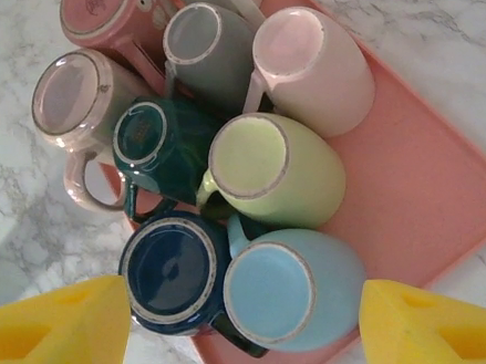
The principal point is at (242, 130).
**Question:** Estimate the offset from the camera to the light blue mug in m, expressed along x right, y down, z forward.
**Answer:** 0.030, 0.085, 0.246

